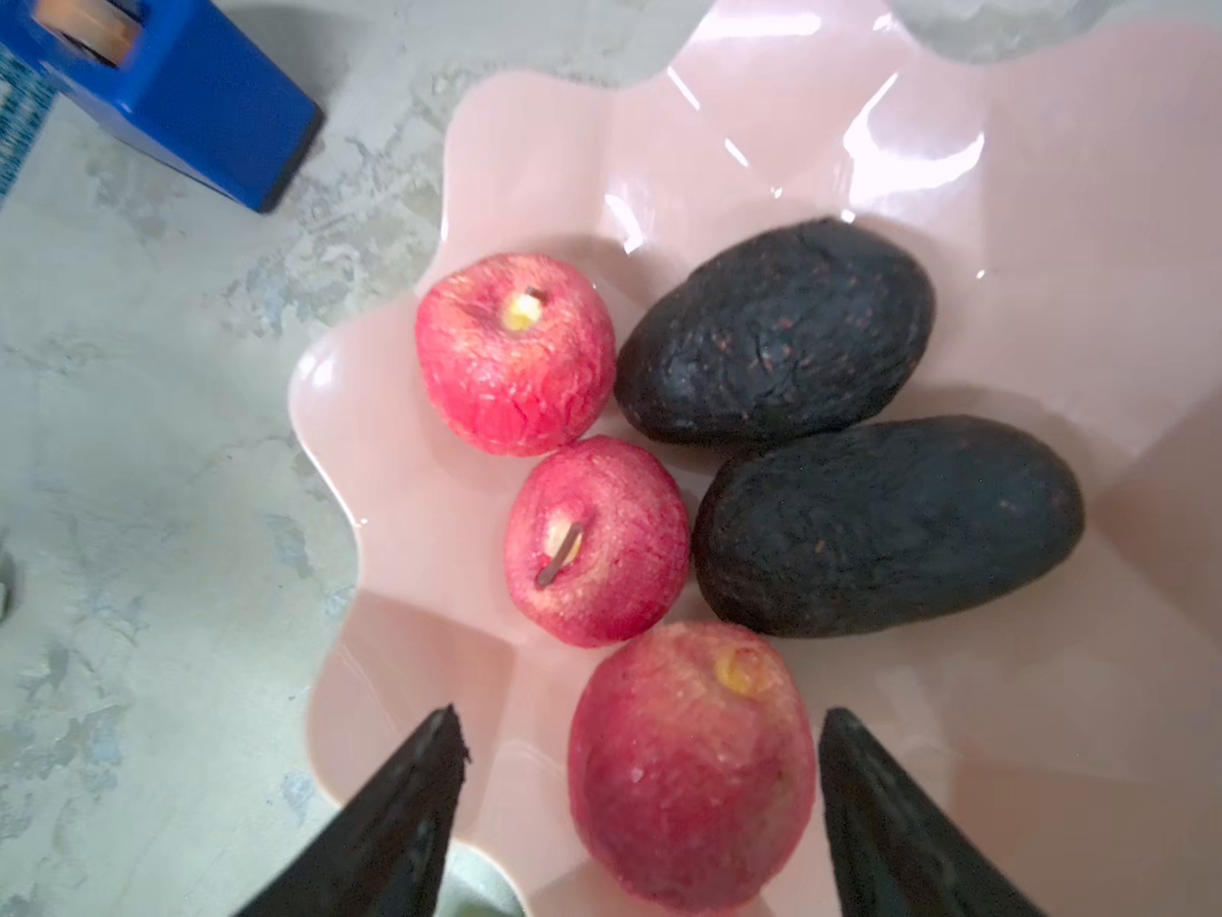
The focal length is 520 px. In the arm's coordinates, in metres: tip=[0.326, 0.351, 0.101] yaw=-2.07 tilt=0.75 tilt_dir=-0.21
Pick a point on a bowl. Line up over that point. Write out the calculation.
Bowl: at (1084, 711)
Where the gripper would land: (649, 731)
Gap right in the image ≈ 0.094 m
Gap up in the image ≈ 0.000 m
Image right, in the arm's axes = (cos(yaw), sin(yaw)) = (cos(-2.07), sin(-2.07)) = (-0.479, -0.878)
Image up, in the arm's axes = (-sin(yaw), cos(yaw)) = (0.878, -0.479)
Move = gap right × image right + gap up × image up = 0.094 × (-0.479, -0.878) + 0.000 × (0.878, -0.479) = (-0.045, -0.083) m
Goal = tip + move = (0.326, 0.351) + (-0.045, -0.083) = (0.281, 0.268) m
Distance to move = √((-0.045)² + (-0.083)²) = 0.094 m
Lined up to begin with (within 0.02 m)? 0.094 ≥ 0.02, so no
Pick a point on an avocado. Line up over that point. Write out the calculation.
Avocado: at (778, 348)
Where the gripper would land: (649, 731)
Gap right in the image ≈ 0.031 m
Gap up in the image ≈ 0.081 m
Image right, in the arm's axes = (cos(yaw), sin(yaw)) = (cos(-2.07), sin(-2.07)) = (-0.479, -0.878)
Image up, in the arm's axes = (-sin(yaw), cos(yaw)) = (0.878, -0.479)
Move = gap right × image right + gap up × image up = 0.031 × (-0.479, -0.878) + 0.081 × (0.878, -0.479) = (0.056, -0.066) m
Goal = tip + move = (0.326, 0.351) + (0.056, -0.066) = (0.382, 0.285) m
Distance to move = √(0.056² + (-0.066)²) = 0.087 m
Lined up to begin with (within 0.02 m)? 0.087 ≥ 0.02, so no
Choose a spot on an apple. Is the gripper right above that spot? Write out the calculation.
Apple: at (513, 326)
Where the gripper would land: (649, 731)
Gap right in the image ≈ -0.034 m
Gap up in the image ≈ 0.088 m
Image right, in the arm's axes = (cos(yaw), sin(yaw)) = (cos(-2.07), sin(-2.07)) = (-0.479, -0.878)
Image up, in the arm's axes = (-sin(yaw), cos(yaw)) = (0.878, -0.479)
Move = gap right × image right + gap up × image up = -0.034 × (-0.479, -0.878) + 0.088 × (0.878, -0.479) = (0.094, -0.012) m
Goal = tip + move = (0.326, 0.351) + (0.094, -0.012) = (0.420, 0.339) m
Distance to move = √(0.094² + (-0.012)²) = 0.095 m
Lined up (within 0.02 m)? 0.095 ≥ 0.02, so no
